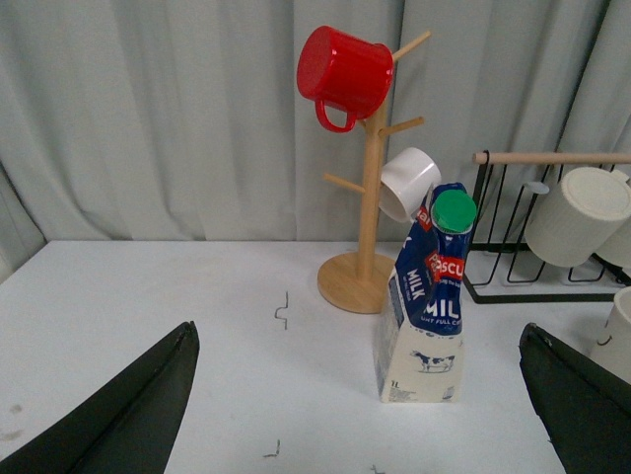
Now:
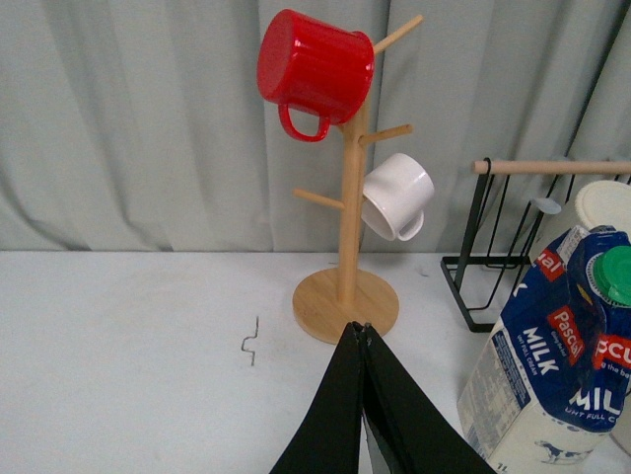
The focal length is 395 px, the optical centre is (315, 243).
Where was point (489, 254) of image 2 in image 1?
[489, 241]
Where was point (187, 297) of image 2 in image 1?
[223, 277]
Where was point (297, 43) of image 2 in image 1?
[334, 53]
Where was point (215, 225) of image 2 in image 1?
[246, 215]
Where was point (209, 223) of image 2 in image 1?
[241, 213]
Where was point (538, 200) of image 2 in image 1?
[530, 184]
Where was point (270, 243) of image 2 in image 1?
[294, 232]
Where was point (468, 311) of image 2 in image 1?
[472, 286]
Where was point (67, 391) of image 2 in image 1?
[128, 349]
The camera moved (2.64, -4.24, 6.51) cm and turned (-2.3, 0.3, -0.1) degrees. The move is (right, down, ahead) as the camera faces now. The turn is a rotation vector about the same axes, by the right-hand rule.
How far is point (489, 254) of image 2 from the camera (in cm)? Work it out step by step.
Match in image 1: (489, 241)
Lens distortion: small
Without the rotation = (489, 241) rotated by (2.3, -0.3, 0.1) degrees = (487, 225)
Shift in y = 225 - 254 = -29 px
Pixels from centre = 225 - 243 = -18 px
Depth = (focal length * move down - pixels from centre * move ahead) / shift = (395 * (-4.24) - (-18) * 6.51) / (-29) = (-1674.8 - (-117.18)) / (-29) = -1557.62 / (-29) = 53.7 cm
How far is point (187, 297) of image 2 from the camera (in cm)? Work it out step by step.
Match in image 1: (223, 277)
Lens distortion: small
Without the rotation = (223, 277) rotated by (2.3, -0.3, 0.1) degrees = (221, 261)
Shift in y = 261 - 297 = -36 px
Pixels from centre = 261 - 243 = 18 px
Depth = (focal length * move down - pixels from centre * move ahead) / shift = (395 * (-4.24) - 18 * 6.51) / (-36) = (-1674.8 - 117.18) / (-36) = -1791.98 / (-36) = 49.8 cm
